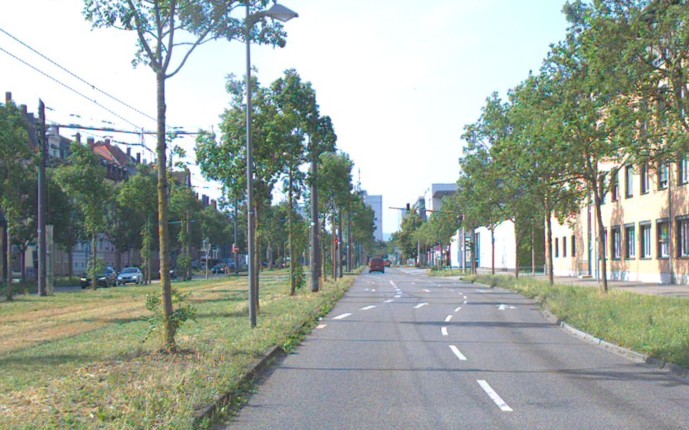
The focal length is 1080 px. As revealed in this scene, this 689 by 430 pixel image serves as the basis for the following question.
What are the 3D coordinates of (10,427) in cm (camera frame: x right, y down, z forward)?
(-295, 180, 968)

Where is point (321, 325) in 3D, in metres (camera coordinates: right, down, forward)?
(-0.56, 2.55, 26.15)

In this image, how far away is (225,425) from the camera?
10.3 m

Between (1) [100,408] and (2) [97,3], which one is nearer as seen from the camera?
(1) [100,408]

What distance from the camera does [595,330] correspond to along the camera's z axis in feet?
74.8

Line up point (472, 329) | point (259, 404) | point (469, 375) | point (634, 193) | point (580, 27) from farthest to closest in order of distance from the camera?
point (634, 193), point (580, 27), point (472, 329), point (469, 375), point (259, 404)

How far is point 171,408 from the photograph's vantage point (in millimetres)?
10207

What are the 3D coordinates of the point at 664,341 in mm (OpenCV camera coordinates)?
(5485, 2069, 18285)

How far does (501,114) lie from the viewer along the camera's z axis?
56853 mm

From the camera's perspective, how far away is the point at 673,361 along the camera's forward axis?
16.3m

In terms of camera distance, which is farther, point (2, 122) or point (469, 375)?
point (2, 122)

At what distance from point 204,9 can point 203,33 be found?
1.66ft

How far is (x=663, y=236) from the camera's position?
58.2 meters

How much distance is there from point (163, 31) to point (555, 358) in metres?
8.00

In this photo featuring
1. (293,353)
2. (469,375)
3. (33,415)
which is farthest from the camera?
(293,353)

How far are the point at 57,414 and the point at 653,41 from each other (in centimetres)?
2221

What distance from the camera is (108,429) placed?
9.10 m

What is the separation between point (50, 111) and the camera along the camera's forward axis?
4846 cm

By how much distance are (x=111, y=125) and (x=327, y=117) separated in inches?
449

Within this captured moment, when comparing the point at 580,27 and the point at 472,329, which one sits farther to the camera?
the point at 580,27

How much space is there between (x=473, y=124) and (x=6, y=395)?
43.7 metres

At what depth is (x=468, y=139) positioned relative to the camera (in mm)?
55698

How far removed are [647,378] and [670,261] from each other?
42.0 metres
